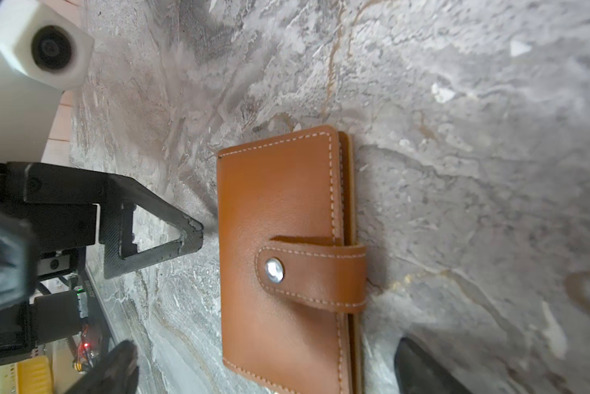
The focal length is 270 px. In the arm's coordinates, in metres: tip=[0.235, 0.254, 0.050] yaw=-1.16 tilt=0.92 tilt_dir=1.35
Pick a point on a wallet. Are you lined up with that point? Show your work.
Wallet: at (292, 255)
Where the gripper would land if lowered vertically: (299, 334)
Gap right in the picture ≈ 0.001 m
Gap up in the picture ≈ 0.031 m
Picture right, in the arm's axes = (cos(yaw), sin(yaw)) = (cos(-1.16), sin(-1.16)) = (0.399, -0.917)
Picture up, in the arm's axes = (-sin(yaw), cos(yaw)) = (0.917, 0.399)
Move = gap right · picture right + gap up · picture up = 0.001 · (0.399, -0.917) + 0.031 · (0.917, 0.399) = (0.029, 0.011) m
Goal = tip + move = (0.235, 0.254) + (0.029, 0.011) = (0.264, 0.265) m
Length of the move = √(0.029² + 0.011²) = 0.031 m
Lined up (within 0.02 m)? 0.031 ≥ 0.02, so no
